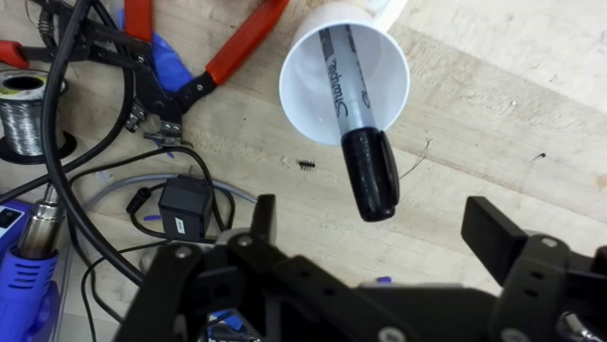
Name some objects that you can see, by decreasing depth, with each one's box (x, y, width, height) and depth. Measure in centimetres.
black power adapter: [158, 175, 56, 67]; 29.0 cm
blue soldering iron: [0, 185, 64, 157]; 28.9 cm
red handled crimping tool: [0, 0, 289, 146]; 27.5 cm
solder wire spool: [0, 70, 77, 95]; 24.4 cm
black sharpie marker: [319, 25, 80, 196]; 18.6 cm

